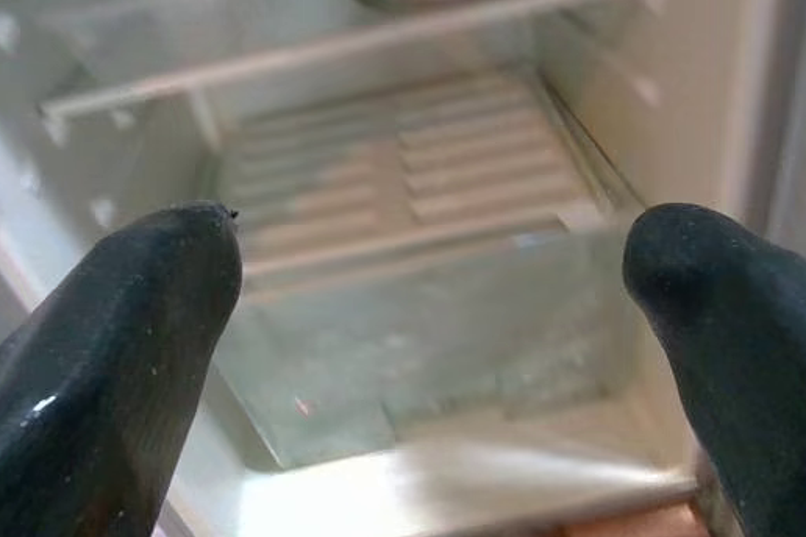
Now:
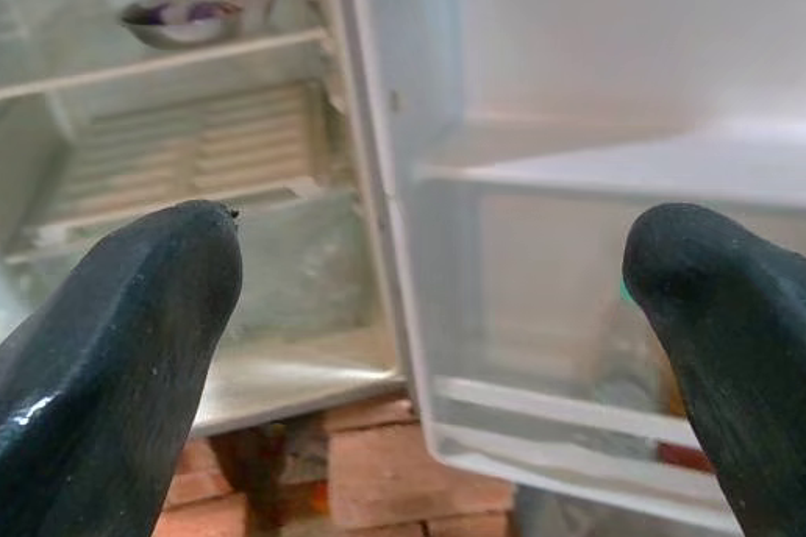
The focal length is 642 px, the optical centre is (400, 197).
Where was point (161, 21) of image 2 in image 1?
out of view
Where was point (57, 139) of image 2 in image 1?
[200, 148]
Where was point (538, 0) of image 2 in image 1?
out of view
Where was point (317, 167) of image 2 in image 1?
[589, 185]
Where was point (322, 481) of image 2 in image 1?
out of view
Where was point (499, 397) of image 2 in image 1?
out of view
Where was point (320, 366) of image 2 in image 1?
[563, 456]
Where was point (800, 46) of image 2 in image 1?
out of view
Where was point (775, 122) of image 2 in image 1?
out of view
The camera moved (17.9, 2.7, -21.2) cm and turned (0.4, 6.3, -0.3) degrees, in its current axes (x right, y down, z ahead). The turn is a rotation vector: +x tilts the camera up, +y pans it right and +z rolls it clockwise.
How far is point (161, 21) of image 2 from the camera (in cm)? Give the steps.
In image 1: out of view, so can't triangulate
Estimated depth: about 60.6 cm
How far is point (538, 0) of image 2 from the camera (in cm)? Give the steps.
In image 1: out of view, so can't triangulate
Estimated depth: about 41.1 cm
